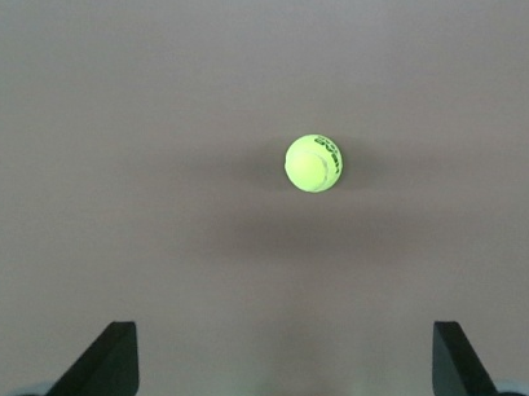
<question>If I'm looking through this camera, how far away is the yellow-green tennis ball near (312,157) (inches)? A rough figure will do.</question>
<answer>About 22 inches from the camera.</answer>
